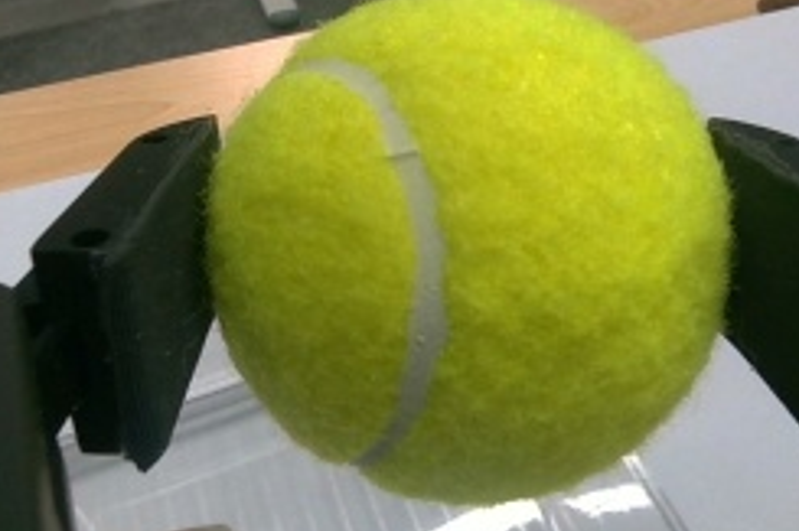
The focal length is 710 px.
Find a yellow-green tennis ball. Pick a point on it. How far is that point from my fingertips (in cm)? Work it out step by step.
Where the fingertips would meet: pixel (445, 197), depth ~ 10.8 cm
Yellow-green tennis ball: pixel (467, 206), depth ~ 8.1 cm
Ahead = object depth - fingertip depth = 8.1 - 10.8 = -2.7 cm
Right of the fingertips ~ 0.1 cm
Down from the fingertips ~ 0.2 cm
Distance = sqrt(ahead**2 + right**2 + down**2) = sqrt((-2.7)**2 + 0.1**2 + 0.2**2) = 2.7 cm
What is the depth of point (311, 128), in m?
0.09
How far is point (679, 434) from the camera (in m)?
0.25
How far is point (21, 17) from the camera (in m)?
1.57
